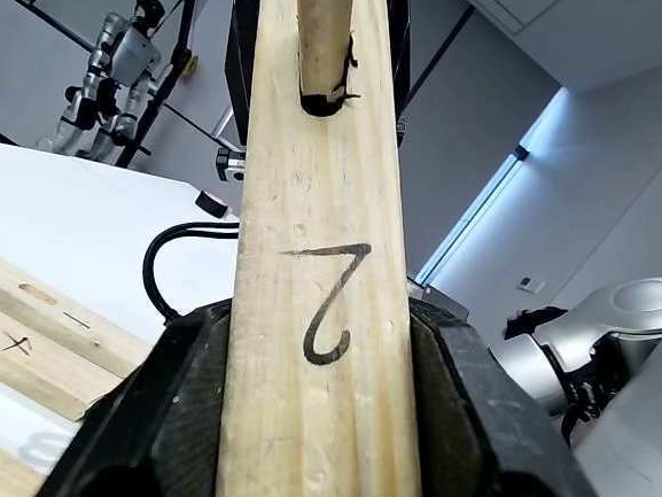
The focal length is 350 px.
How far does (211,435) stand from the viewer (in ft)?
0.213

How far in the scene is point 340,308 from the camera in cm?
7.9

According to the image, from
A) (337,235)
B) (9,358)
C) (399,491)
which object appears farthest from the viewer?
(9,358)

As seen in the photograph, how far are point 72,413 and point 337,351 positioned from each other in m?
0.255

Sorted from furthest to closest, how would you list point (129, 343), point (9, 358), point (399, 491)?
point (129, 343), point (9, 358), point (399, 491)

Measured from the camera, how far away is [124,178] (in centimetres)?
85.3

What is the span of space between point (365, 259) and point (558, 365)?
0.854 feet

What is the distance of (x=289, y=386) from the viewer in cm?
7.2

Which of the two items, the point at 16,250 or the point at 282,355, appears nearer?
the point at 282,355

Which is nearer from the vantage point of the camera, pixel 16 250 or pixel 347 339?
pixel 347 339

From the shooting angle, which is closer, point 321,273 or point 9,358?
point 321,273

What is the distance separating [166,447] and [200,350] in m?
0.017

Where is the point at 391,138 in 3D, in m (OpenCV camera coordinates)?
(0.017, -0.031, 0.102)

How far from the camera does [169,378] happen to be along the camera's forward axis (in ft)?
0.190

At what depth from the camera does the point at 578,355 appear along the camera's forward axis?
26.2 centimetres

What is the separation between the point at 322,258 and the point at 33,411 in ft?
0.857

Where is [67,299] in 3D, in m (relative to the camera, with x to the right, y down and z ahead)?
(-0.234, 0.045, 0.306)

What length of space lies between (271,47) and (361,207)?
61 mm

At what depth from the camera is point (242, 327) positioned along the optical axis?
0.077 metres

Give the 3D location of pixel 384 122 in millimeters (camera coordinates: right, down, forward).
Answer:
(15, -36, 103)

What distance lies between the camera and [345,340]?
0.076 metres

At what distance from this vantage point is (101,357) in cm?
27.6

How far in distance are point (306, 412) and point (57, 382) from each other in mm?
250
